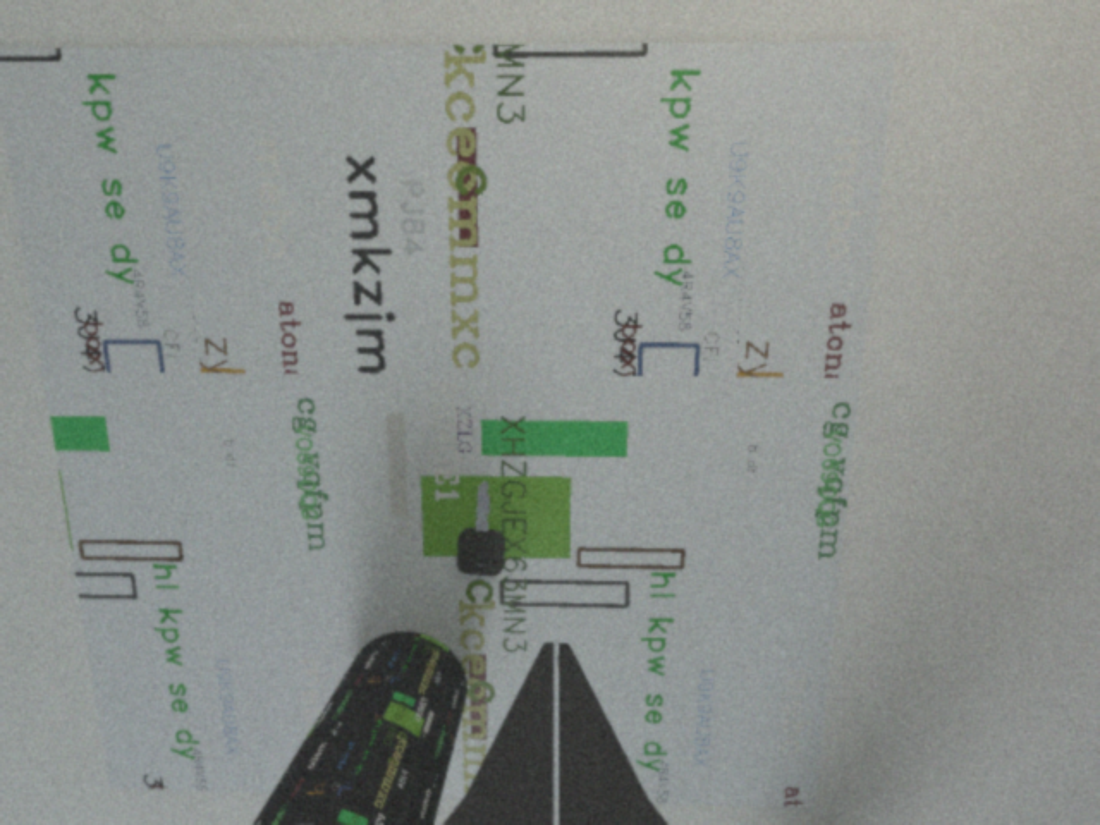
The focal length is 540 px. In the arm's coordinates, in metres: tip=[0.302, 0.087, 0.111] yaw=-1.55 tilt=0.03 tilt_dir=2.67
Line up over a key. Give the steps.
Key: pixel (482, 542)
Where the gripper would land: (560, 465)
Gap right in the picture ≈ -0.040 m
Gap up in the picture ≈ -0.042 m
Picture right, in the arm's axes = (cos(yaw), sin(yaw)) = (cos(-1.55), sin(-1.55)) = (0.021, -1.000)
Picture up, in the arm's axes = (-sin(yaw), cos(yaw)) = (1.000, 0.021)
Move = gap right * picture right + gap up * picture up = -0.040 * (0.021, -1.000) + (-0.042) * (1.000, 0.021) = (-0.043, 0.039) m
Target = tip + move = (0.302, 0.087) + (-0.043, 0.039) = (0.259, 0.126) m
Distance to move = sqrt((-0.043)^2 + 0.039^2) = 0.058 m
Lined up before the move (within 0.02 m)? 0.058 >= 0.02, so no
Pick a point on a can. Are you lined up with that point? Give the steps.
Can: pixel (378, 739)
Where the gripper would land: (560, 465)
Gap right in the picture ≈ -0.071 m
Gap up in the picture ≈ -0.096 m
Picture right, in the arm's axes = (cos(yaw), sin(yaw)) = (cos(-1.55), sin(-1.55)) = (0.021, -1.000)
Picture up, in the arm's axes = (-sin(yaw), cos(yaw)) = (1.000, 0.021)
Move = gap right * picture right + gap up * picture up = -0.071 * (0.021, -1.000) + (-0.096) * (1.000, 0.021) = (-0.097, 0.069) m
Target = tip + move = (0.302, 0.087) + (-0.097, 0.069) = (0.205, 0.156) m
Distance to move = sqrt((-0.097)^2 + 0.069^2) = 0.119 m
Lined up (within 0.02 m)? 0.119 >= 0.02, so no
